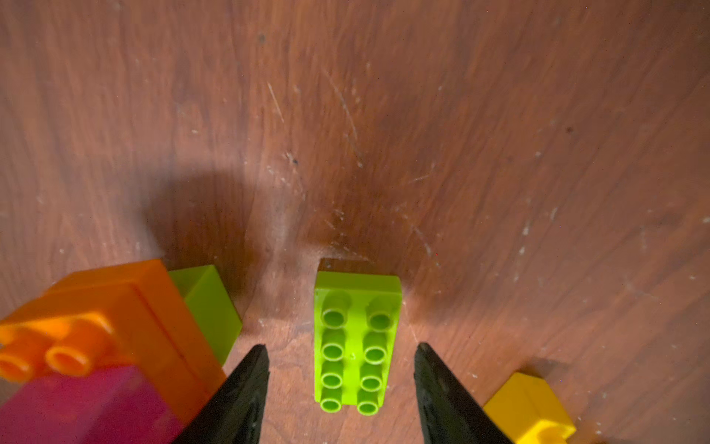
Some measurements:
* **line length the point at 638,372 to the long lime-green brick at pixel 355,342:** 128 mm
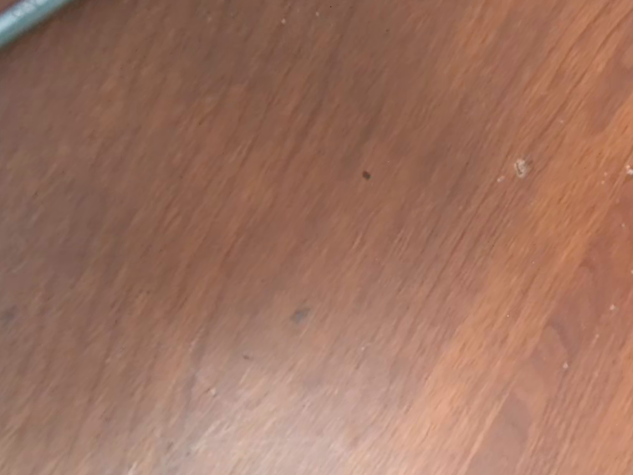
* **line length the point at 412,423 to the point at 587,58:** 125 mm
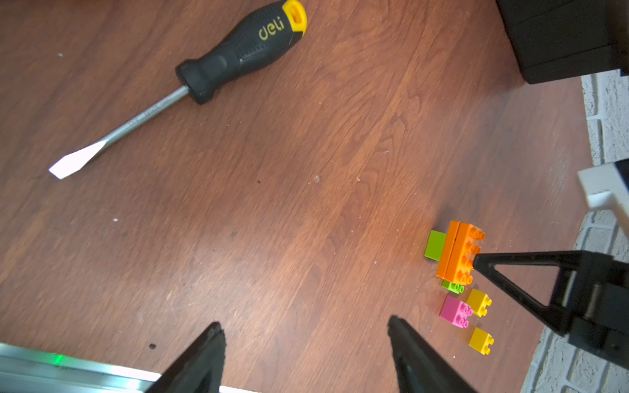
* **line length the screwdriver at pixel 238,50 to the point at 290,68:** 48 mm
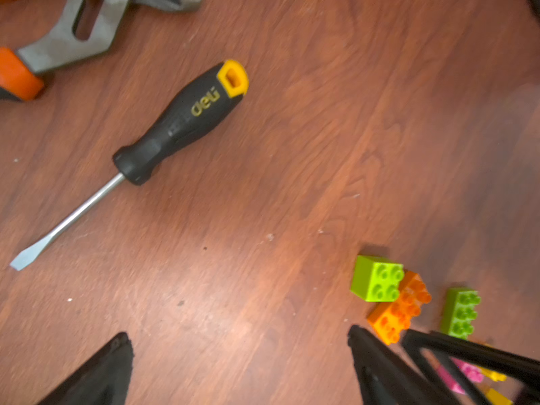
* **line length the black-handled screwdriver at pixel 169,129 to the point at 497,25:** 342 mm
